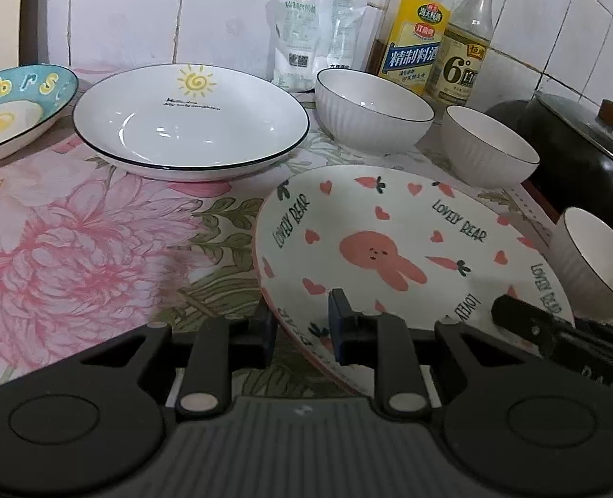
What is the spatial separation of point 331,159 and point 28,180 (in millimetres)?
259

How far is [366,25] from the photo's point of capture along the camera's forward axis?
0.398 m

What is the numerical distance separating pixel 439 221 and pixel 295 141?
0.406 ft

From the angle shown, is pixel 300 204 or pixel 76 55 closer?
pixel 300 204

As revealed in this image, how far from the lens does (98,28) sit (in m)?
0.329

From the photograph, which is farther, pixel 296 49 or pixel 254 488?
pixel 296 49

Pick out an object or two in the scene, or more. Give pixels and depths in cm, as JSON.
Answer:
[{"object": "bunny plate", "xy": [402, 247], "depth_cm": 23.4}, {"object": "white sun plate", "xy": [190, 120], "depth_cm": 30.0}]

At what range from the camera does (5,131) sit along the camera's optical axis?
227mm

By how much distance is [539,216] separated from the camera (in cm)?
34.9

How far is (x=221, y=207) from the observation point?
23.7 centimetres

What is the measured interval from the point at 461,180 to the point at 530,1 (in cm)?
37.0

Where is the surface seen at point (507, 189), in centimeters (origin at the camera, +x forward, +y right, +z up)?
(36.9, 23.7, 6.5)

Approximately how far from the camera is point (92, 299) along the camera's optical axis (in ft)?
0.540

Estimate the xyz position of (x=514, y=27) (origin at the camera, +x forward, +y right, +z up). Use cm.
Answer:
(41.5, 33.7, 34.2)

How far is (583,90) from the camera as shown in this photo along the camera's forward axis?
20.28 inches

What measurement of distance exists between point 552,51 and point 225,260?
64.7cm

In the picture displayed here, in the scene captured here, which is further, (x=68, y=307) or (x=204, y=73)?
(x=204, y=73)

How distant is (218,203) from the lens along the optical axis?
0.784 ft
